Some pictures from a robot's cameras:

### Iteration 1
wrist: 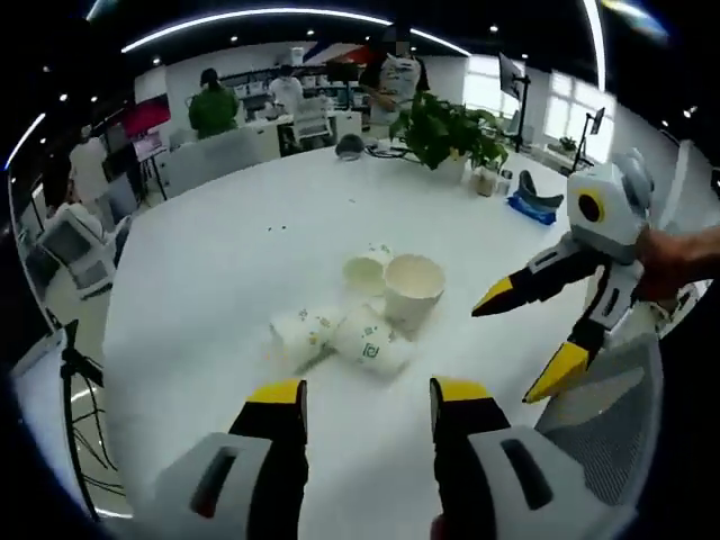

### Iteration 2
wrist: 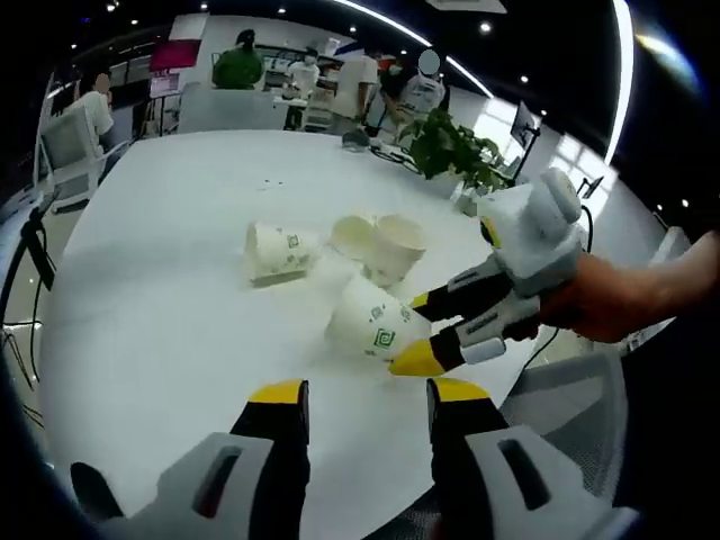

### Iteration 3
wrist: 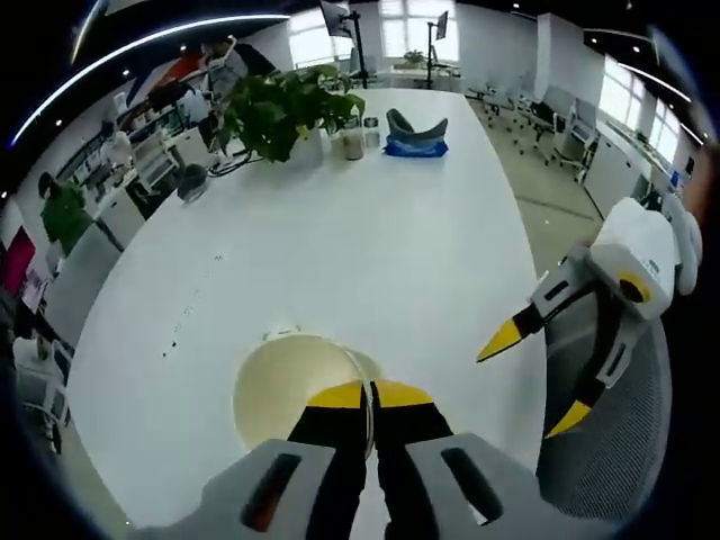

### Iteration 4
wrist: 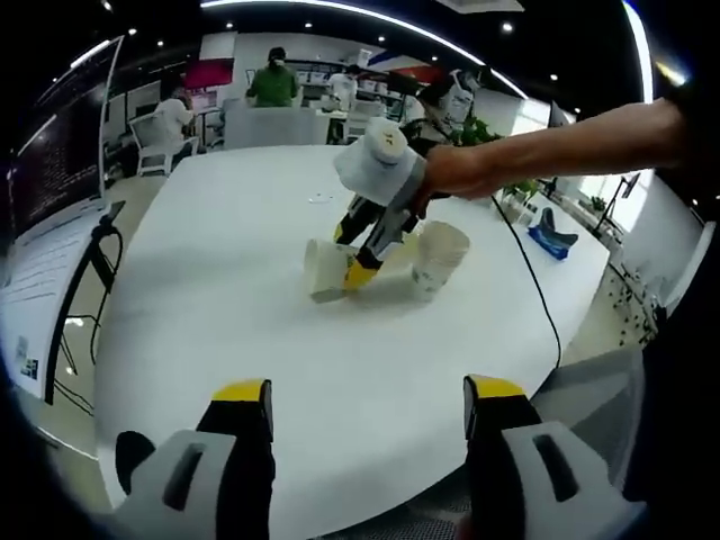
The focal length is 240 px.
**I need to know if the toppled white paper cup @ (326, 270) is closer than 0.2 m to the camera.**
Nope

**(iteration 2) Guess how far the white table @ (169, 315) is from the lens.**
Approximately 0.205 m

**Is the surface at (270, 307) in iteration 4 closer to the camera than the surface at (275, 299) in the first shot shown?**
Yep

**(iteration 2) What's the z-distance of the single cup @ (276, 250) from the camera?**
Approximately 0.258 m

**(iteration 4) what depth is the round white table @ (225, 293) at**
Approximately 0.309 m

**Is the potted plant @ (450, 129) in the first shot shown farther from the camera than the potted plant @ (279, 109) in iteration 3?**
Yep

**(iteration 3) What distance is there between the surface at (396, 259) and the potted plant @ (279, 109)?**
Approximately 0.433 m

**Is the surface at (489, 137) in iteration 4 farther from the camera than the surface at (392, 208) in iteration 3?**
Yep

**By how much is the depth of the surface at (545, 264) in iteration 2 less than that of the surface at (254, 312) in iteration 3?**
0.228 m

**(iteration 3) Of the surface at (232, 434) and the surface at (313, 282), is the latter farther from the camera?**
Yep

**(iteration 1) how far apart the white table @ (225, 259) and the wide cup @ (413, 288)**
Approximately 0.393 m

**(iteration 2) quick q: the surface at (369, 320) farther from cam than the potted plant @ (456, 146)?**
Nope

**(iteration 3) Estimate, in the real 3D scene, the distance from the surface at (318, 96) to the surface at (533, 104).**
Approximately 3.134 m

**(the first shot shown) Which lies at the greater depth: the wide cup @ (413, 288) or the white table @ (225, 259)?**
The white table

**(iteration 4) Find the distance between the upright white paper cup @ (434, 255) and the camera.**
Approximately 0.316 m

